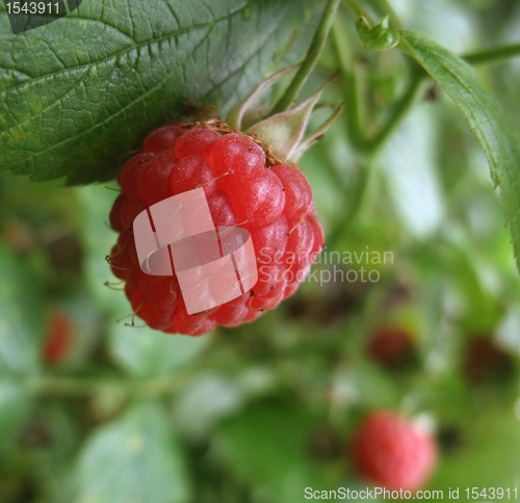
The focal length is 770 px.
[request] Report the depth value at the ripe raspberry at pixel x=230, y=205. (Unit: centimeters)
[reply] Roughly 7.4 centimeters from the viewpoint.
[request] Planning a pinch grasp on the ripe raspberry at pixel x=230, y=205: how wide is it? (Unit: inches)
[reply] 0.8 inches, roughly.
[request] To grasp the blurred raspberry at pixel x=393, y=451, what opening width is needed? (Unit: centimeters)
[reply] Approximately 1.5 centimeters.
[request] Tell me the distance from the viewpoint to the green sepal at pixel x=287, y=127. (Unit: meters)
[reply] 0.077 meters, roughly.
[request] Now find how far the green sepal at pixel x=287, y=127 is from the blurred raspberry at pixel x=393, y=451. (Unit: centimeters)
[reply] About 7.9 centimeters apart.
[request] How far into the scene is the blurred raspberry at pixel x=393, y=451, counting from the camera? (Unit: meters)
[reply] Somewhere near 0.136 meters.
